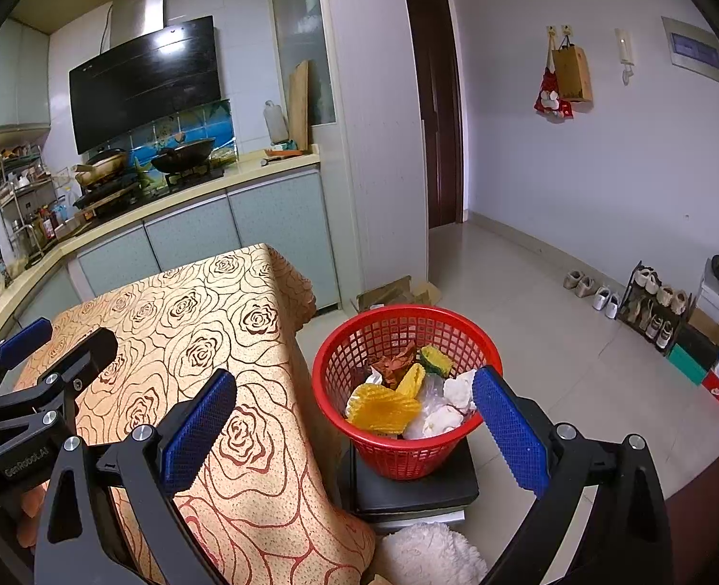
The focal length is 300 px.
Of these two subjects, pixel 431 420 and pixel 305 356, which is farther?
pixel 305 356

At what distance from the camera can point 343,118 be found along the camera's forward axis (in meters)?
0.814

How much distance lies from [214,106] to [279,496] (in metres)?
1.710

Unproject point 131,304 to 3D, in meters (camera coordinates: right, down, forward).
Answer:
(-0.475, 0.026, 0.479)

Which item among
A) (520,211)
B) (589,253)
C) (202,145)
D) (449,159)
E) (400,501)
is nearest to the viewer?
(400,501)

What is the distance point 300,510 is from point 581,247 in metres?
2.023

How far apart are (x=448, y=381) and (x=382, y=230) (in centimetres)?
83.7

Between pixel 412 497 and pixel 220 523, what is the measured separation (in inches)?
10.57

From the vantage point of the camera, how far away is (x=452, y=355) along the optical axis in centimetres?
38.4

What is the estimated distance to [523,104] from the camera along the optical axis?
1423 mm

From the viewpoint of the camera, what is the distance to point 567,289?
144.2cm

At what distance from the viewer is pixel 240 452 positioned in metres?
0.227

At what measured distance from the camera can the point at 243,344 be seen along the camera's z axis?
355 mm

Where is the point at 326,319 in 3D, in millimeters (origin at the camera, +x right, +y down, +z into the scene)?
(-165, 137, 1482)

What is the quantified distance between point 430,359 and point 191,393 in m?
0.304

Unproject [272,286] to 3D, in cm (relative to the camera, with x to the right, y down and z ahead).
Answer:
(-14.2, -0.9, 46.7)

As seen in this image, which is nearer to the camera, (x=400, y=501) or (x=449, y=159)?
(x=400, y=501)

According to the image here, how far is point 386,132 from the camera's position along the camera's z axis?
35.11 inches

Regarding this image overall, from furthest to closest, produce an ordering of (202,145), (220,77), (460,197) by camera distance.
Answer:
(460,197)
(220,77)
(202,145)

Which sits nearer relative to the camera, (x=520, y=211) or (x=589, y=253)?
(x=589, y=253)

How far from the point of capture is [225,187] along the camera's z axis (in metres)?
0.997

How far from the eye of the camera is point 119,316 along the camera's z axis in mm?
438

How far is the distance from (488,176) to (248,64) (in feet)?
6.081
